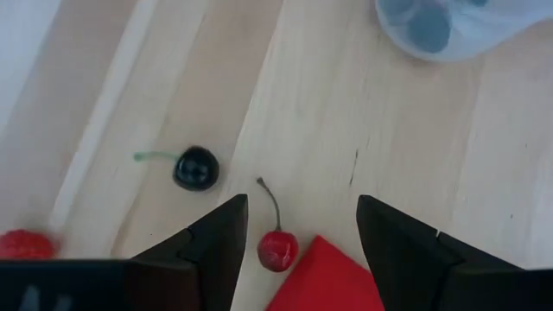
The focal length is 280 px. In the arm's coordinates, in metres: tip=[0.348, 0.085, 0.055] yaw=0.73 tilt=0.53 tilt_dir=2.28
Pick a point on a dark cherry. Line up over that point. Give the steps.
Dark cherry: pixel (196, 168)
Where the gripper would land: (295, 208)
Offset right in the picture ≈ -0.053 m
Offset up in the picture ≈ 0.020 m
Picture right, in the arm's axes = (cos(yaw), sin(yaw)) = (cos(0.73), sin(0.73)) = (0.745, 0.667)
Picture up, in the arm's axes = (-sin(yaw), cos(yaw)) = (-0.667, 0.745)
Move = offset right * picture right + offset up * picture up = -0.053 * (0.745, 0.667) + 0.020 * (-0.667, 0.745) = (-0.053, -0.020) m
New position = tip + move = (0.348, 0.085) + (-0.053, -0.020) = (0.295, 0.065) m
Length of the move = sqrt((-0.053)^2 + (-0.020)^2) = 0.057 m
Lined up before the move (within 0.02 m)? 0.057 >= 0.02, so no
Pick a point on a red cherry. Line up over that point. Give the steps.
Red cherry: pixel (277, 246)
Where the gripper would land: (295, 208)
Offset right in the picture ≈ -0.010 m
Offset up in the picture ≈ -0.019 m
Picture right, in the arm's axes = (cos(yaw), sin(yaw)) = (cos(0.73), sin(0.73)) = (0.745, 0.667)
Picture up, in the arm's axes = (-sin(yaw), cos(yaw)) = (-0.667, 0.745)
Move = offset right * picture right + offset up * picture up = -0.010 * (0.745, 0.667) + (-0.019) * (-0.667, 0.745) = (0.005, -0.021) m
New position = tip + move = (0.348, 0.085) + (0.005, -0.021) = (0.353, 0.064) m
Length of the move = sqrt(0.005^2 + (-0.021)^2) = 0.022 m
Lined up before the move (within 0.02 m)? 0.022 >= 0.02, so no
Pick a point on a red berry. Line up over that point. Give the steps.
Red berry: pixel (26, 244)
Where the gripper would land: (295, 208)
Offset right in the picture ≈ -0.148 m
Offset up in the picture ≈ -0.020 m
Picture right, in the arm's axes = (cos(yaw), sin(yaw)) = (cos(0.73), sin(0.73)) = (0.745, 0.667)
Picture up, in the arm's axes = (-sin(yaw), cos(yaw)) = (-0.667, 0.745)
Move = offset right * picture right + offset up * picture up = -0.148 * (0.745, 0.667) + (-0.020) * (-0.667, 0.745) = (-0.097, -0.114) m
New position = tip + move = (0.348, 0.085) + (-0.097, -0.114) = (0.251, -0.029) m
Length of the move = sqrt((-0.097)^2 + (-0.114)^2) = 0.150 m
Lined up before the move (within 0.02 m)? 0.150 >= 0.02, so no
